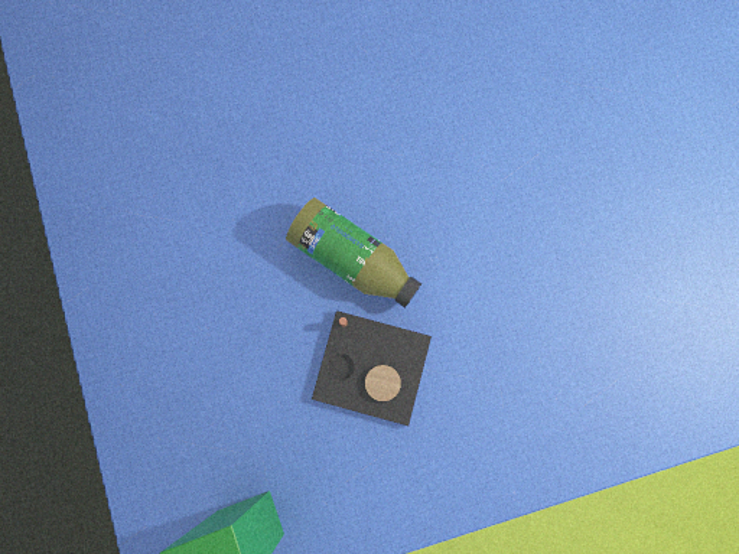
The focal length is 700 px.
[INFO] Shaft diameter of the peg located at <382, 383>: 1.4 in
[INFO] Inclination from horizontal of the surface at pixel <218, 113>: 0 deg
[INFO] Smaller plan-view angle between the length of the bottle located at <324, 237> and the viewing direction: 55 deg
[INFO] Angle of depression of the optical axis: 80 deg
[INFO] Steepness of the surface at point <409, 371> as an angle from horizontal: 0 deg
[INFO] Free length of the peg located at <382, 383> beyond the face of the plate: 0.3 in
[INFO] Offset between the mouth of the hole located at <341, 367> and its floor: 0.2 in
